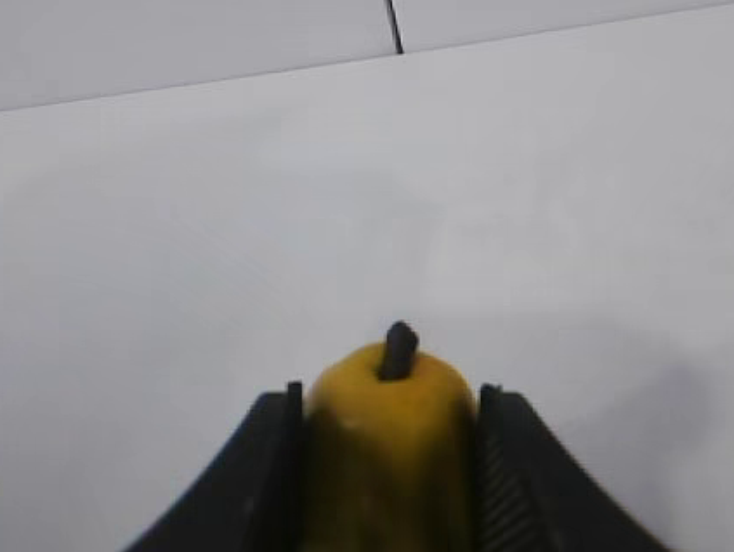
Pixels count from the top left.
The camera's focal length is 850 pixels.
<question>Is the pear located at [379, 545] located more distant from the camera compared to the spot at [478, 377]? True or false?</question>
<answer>False.</answer>
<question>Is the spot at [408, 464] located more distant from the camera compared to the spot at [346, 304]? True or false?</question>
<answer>False.</answer>
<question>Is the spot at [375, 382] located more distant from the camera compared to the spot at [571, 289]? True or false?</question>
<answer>False.</answer>
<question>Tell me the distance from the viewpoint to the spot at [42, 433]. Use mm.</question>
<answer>From where the picture was taken, the spot at [42, 433] is about 257mm away.</answer>
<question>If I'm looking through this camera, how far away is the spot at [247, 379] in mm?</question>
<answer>Along the camera's viewing axis, the spot at [247, 379] is 252mm out.</answer>
